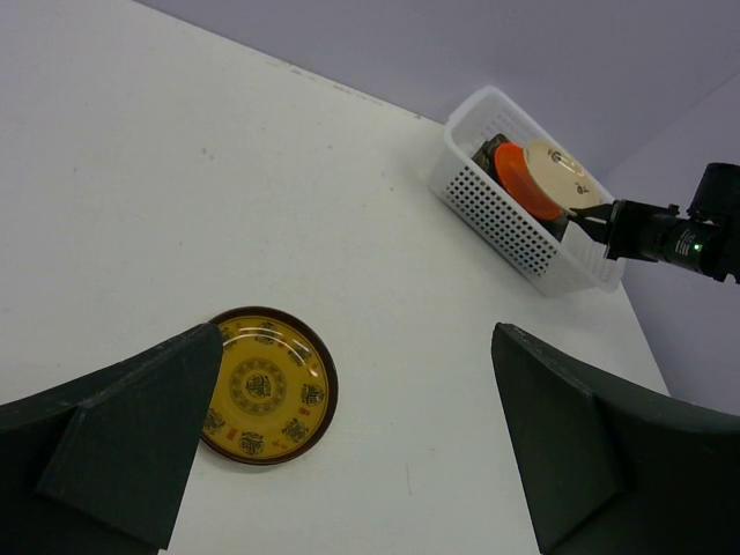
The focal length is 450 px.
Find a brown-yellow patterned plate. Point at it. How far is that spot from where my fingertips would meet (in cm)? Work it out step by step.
Where the fingertips would meet: at (355, 333), depth: about 14.9 cm
Brown-yellow patterned plate: at (273, 404), depth: about 41.8 cm
Ahead = object depth - fingertip depth = 41.8 - 14.9 = 26.9 cm
Right of the fingertips: about -8.6 cm
Down from the fingertips: about 9.5 cm
Total distance = sqrt(ahead^2 + right^2 + down^2) = sqrt(26.9^2 + (-8.6)^2 + 9.5^2) = 29.8 cm
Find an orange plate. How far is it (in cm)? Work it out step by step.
Position in the image: (517, 182)
Opposite edges: (499, 146), (545, 219)
Span in the image = sqrt((545 - 499)^2 + (219 - 146)^2) = 86 px
Physical span: about 13.7 cm
Distance from the camera = focal length * physical span / span in the image = 450 * 13.7 / 86 = 71.7 cm
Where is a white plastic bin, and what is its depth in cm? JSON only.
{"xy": [571, 265], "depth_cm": 63.3}
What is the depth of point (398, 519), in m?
0.424
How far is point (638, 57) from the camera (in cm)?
76.2
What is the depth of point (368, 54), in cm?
69.2
